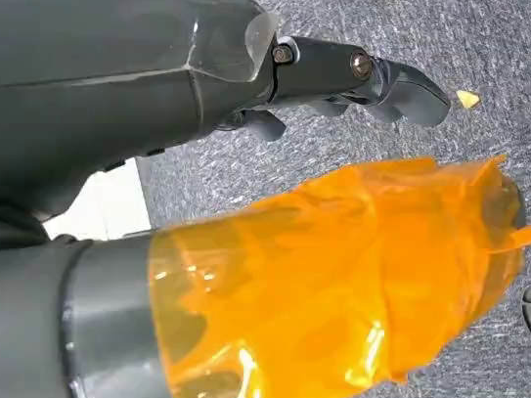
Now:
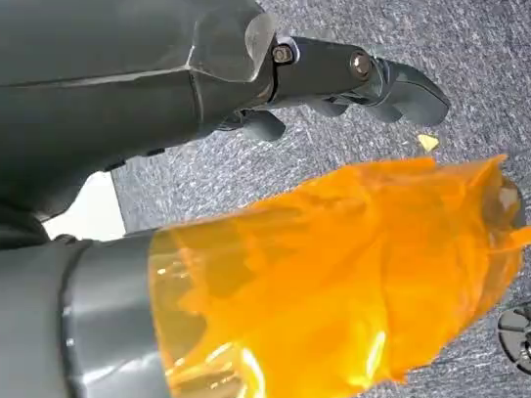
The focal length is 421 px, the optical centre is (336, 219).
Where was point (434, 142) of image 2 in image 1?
[474, 99]
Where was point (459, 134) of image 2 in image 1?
[503, 92]
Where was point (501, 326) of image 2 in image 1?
[526, 298]
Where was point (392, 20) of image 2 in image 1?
out of view
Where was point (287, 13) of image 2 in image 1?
out of view
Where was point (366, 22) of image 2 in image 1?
out of view
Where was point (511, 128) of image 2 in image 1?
out of view
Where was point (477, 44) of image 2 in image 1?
out of view
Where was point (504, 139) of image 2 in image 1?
out of view
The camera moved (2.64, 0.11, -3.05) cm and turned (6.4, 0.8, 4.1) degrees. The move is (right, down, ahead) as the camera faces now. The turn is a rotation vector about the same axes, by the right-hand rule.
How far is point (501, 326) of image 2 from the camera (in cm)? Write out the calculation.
Match in image 1: (526, 298)
Lens distortion: small
Corrected for the turn = (526, 298) rotated by (-6.4, -0.8, -4.1) degrees = (531, 333)
Shift in x = 531 - 501 = 30 px
Pixels from centre = 531 - 336 = 195 px
Depth = (focal length · move right - pixels from centre · move ahead) / shift = (421 · 2.64 - 195 · (-3.05)) / 30 = (1111.44 - (-594.75)) / 30 = 1706.19 / 30 = 56.9 cm
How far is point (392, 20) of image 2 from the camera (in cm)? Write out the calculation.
Match in image 1: out of view, so can't triangulate
Depth ≈ 64.7 cm
